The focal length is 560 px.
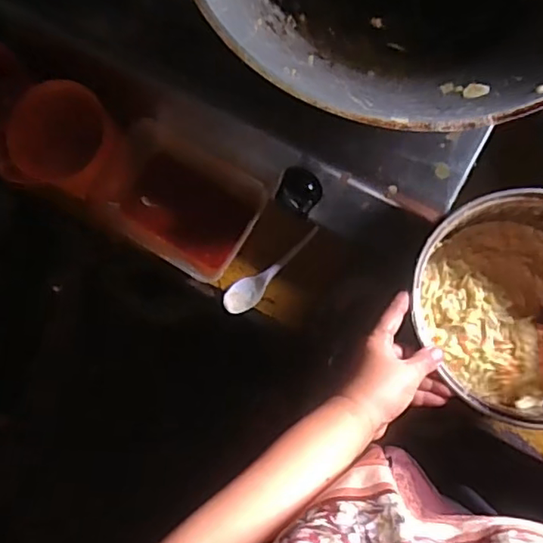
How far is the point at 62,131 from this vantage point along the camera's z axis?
1.969 feet

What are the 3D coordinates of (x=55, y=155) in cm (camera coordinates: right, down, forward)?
(-23.4, -12.6, 60.8)

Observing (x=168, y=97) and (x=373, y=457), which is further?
(x=168, y=97)

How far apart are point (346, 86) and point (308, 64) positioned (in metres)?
0.040

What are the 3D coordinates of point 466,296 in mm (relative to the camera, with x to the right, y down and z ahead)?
(197, 26, 568)

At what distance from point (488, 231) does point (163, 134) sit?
0.369m

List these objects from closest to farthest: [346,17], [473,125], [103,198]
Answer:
1. [473,125]
2. [346,17]
3. [103,198]

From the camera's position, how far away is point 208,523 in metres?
0.368

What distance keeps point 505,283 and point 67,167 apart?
486mm

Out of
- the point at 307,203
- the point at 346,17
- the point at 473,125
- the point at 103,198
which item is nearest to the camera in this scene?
the point at 473,125

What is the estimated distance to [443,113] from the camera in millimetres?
428

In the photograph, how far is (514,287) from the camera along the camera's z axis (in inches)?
23.05

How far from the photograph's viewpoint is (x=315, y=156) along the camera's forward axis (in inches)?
21.69

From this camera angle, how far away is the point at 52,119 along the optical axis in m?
0.593

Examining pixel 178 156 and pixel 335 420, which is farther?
pixel 178 156

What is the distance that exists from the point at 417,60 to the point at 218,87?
206 millimetres

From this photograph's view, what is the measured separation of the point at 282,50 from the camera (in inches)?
18.57

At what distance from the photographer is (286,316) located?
64.3 centimetres

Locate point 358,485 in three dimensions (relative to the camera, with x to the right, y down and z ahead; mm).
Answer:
(58, 143, 376)

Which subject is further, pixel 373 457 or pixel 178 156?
pixel 178 156

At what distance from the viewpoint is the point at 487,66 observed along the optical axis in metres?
0.473

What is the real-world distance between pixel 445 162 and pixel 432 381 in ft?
0.664

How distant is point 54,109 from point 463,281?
0.462 meters
